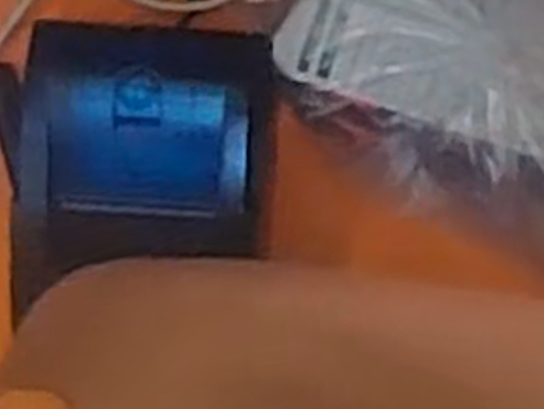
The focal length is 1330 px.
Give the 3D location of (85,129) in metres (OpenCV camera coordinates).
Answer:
(-0.091, -0.037, 0.672)

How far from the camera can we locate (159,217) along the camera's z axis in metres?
0.682

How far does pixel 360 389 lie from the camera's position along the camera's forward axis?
0.324 meters

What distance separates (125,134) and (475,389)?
0.393 meters

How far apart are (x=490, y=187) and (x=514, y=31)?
0.080 meters

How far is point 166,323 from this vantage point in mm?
348

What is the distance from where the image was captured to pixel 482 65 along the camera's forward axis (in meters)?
0.649

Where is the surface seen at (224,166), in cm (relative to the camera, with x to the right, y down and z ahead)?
(-2.4, -1.9, 68.4)

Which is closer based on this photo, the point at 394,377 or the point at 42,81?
the point at 394,377

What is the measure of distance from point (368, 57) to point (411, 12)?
0.031 m

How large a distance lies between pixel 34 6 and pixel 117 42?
0.413 feet

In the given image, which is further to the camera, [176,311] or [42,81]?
[42,81]

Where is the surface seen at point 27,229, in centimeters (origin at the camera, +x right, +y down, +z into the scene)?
(-12.2, 1.3, 68.3)

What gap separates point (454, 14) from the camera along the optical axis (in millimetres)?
654

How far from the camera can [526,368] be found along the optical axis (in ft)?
0.999

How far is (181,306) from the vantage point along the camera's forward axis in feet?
1.138

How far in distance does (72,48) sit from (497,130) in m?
0.214

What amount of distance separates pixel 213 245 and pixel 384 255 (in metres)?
0.109

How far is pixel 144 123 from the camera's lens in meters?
0.677

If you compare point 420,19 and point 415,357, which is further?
point 420,19

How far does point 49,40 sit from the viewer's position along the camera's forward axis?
2.208 feet
